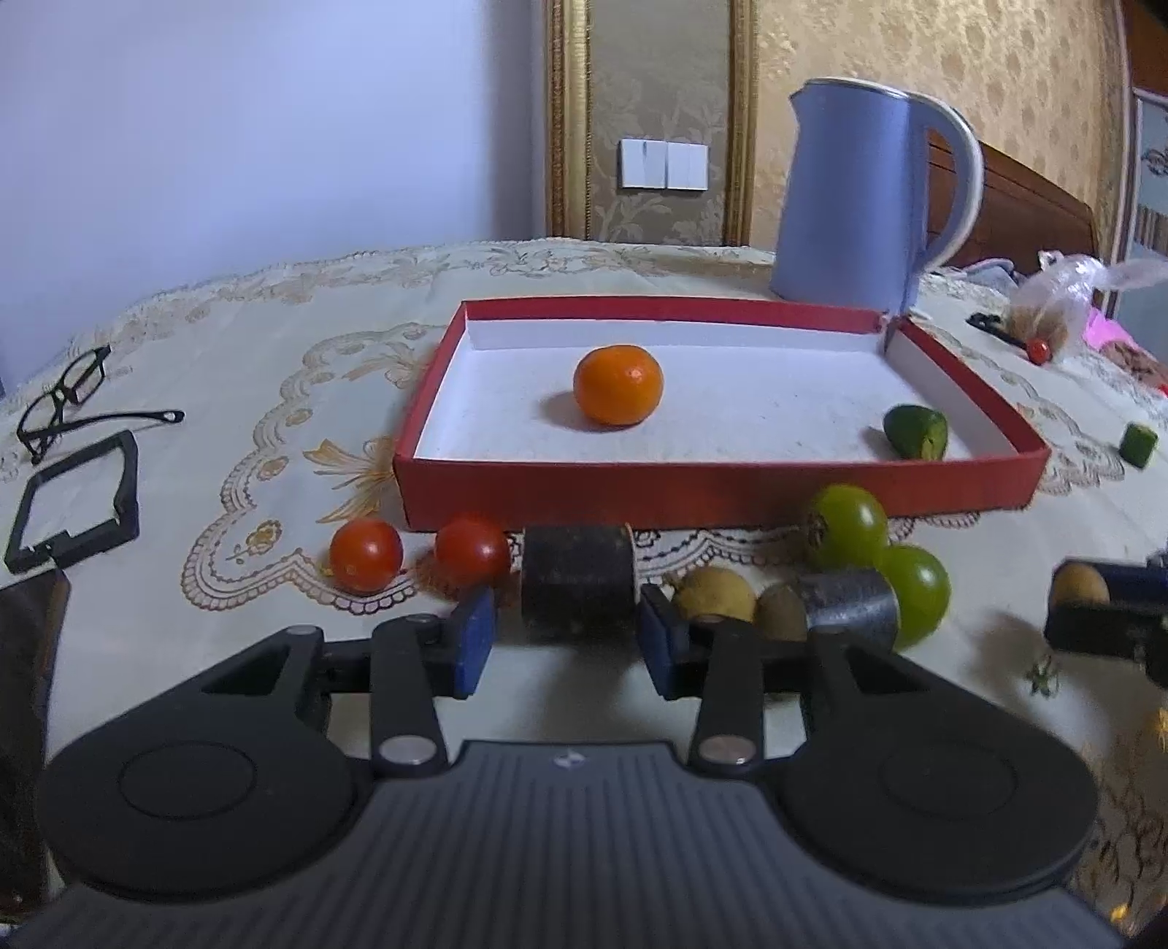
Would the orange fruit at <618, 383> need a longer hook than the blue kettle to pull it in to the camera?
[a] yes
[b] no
b

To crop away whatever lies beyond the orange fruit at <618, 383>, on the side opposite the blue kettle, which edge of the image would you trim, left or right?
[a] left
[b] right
a

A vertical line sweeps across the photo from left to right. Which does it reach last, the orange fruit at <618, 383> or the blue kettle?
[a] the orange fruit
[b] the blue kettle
b

